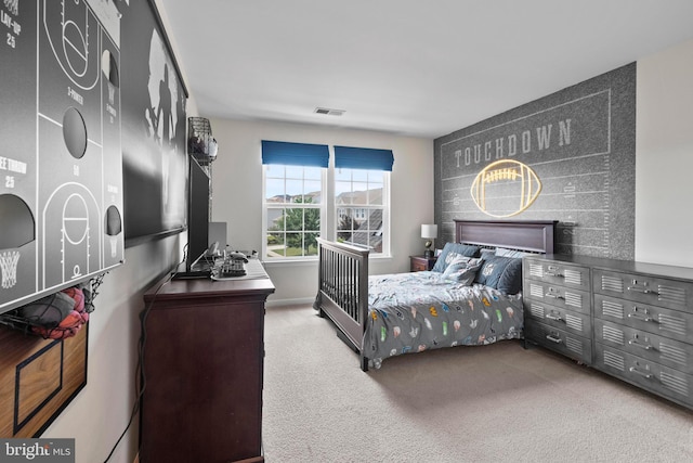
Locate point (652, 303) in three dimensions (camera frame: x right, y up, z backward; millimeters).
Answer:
(2025, -473, -2180)

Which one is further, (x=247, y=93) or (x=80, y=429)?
(x=247, y=93)

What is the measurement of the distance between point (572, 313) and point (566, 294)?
6.2 inches

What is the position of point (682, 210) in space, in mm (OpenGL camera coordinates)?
(2495, 153, -2443)

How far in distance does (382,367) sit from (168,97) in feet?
8.08

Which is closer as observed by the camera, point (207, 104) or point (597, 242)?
point (597, 242)

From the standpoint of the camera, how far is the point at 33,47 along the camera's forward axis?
55cm

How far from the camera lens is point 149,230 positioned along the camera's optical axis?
149cm

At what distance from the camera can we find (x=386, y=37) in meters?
2.35

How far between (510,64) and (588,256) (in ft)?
6.11

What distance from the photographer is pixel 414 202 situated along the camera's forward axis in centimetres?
521

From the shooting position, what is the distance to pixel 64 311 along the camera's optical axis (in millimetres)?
674

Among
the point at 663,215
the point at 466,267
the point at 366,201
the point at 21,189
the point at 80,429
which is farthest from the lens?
the point at 366,201

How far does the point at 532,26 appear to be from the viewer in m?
2.20

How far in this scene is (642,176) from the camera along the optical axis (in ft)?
8.77

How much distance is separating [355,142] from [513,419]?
12.5 feet

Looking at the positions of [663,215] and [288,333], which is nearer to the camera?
[663,215]

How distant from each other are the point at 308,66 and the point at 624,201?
2.92m

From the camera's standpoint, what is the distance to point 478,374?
256cm

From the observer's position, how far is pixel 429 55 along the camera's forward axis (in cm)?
261

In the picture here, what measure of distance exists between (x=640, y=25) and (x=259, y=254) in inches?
165

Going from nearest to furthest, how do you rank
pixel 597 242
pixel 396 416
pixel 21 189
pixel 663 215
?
pixel 21 189, pixel 396 416, pixel 663 215, pixel 597 242

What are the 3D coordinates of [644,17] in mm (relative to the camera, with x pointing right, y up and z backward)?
(1911, 1367, -2109)
